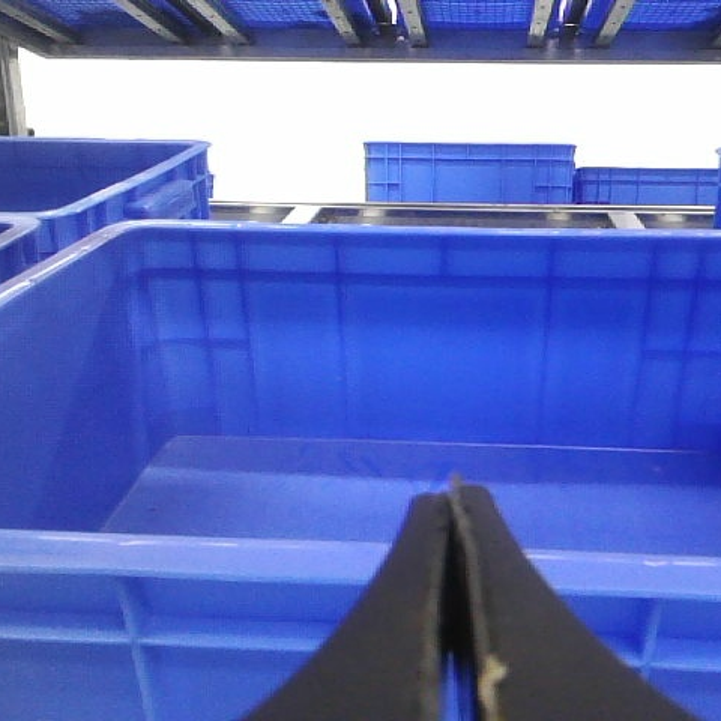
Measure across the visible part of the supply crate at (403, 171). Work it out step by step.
Actual size ≈ 41.8 cm
Opposite edges: (366, 172), (572, 174)
Apparent size = sqrt((572 - 366)^2 + (174 - 172)^2) = 206 px
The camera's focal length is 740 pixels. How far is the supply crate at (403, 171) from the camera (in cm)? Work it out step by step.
Distance from the camera = focal length * actual size / apparent size = 740 * 41.8 / 206 = 150.2 cm
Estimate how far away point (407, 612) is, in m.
0.079
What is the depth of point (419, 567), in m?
0.088
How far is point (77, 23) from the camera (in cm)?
202.5
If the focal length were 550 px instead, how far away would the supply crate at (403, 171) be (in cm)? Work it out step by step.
Distance from the camera = focal length * actual size / apparent size = 550 * 41.8 / 206 = 111.6 cm
